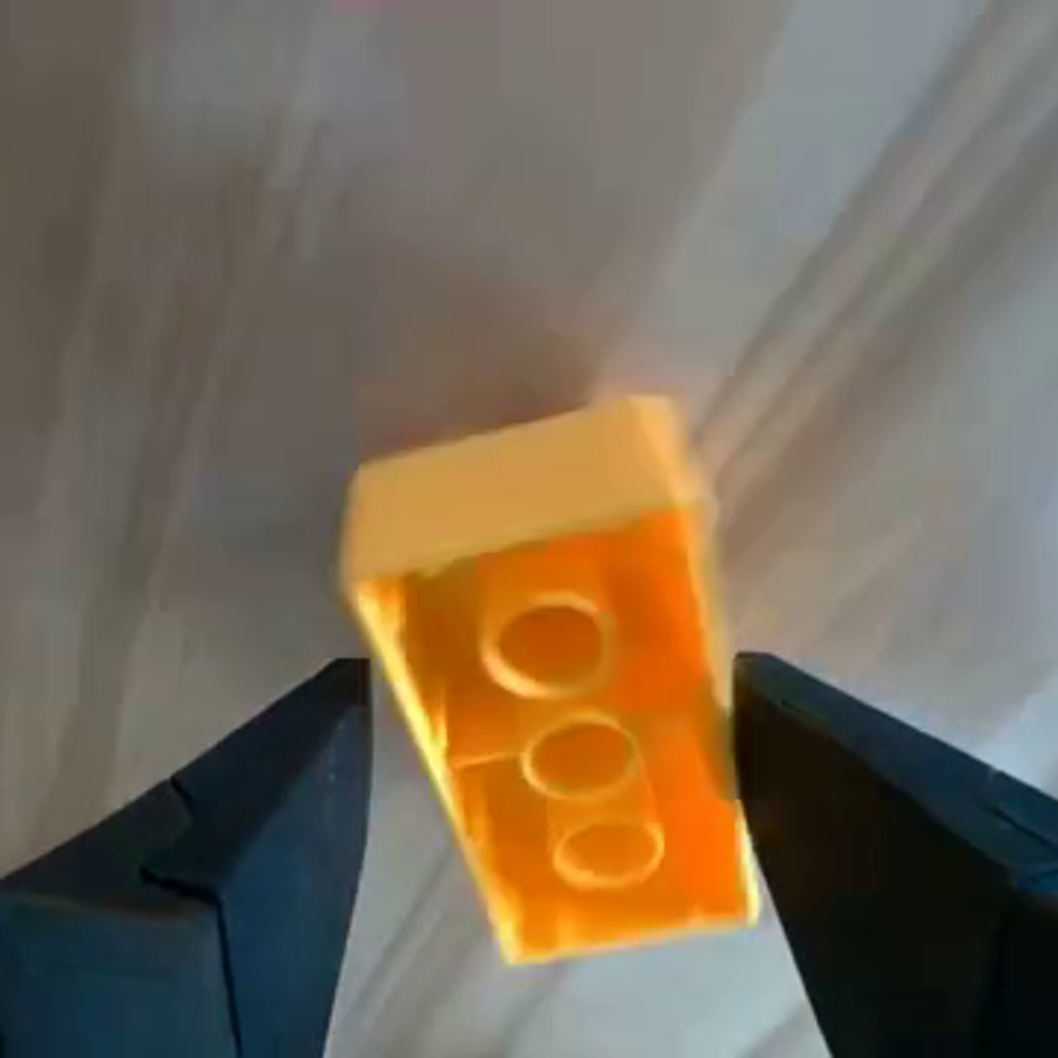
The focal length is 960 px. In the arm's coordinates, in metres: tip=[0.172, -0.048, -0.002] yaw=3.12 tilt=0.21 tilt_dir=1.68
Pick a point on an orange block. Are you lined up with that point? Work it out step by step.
Orange block: at (559, 721)
Where the gripper would land: (557, 695)
Gap right in the picture ≈ -0.001 m
Gap up in the picture ≈ 0.006 m, ignoring height (the point only appears below the landing spot because of the viewpoint)
Picture right, in the arm's axes = (cos(yaw), sin(yaw)) = (cos(3.12), sin(3.12)) = (-1.000, 0.022)
Picture up, in the arm's axes = (-sin(yaw), cos(yaw)) = (-0.022, -1.000)
Move = gap right × picture right + gap up × picture up = -0.001 × (-1.000, 0.022) + 0.006 × (-0.022, -1.000) = (0.001, -0.006) m
New position = tip + move = (0.172, -0.048) + (0.001, -0.006) = (0.173, -0.054) m
Distance to move = √(0.001² + (-0.006)²) = 0.006 m
Lined up (within 0.02 m)? 0.006 < 0.02, so yes
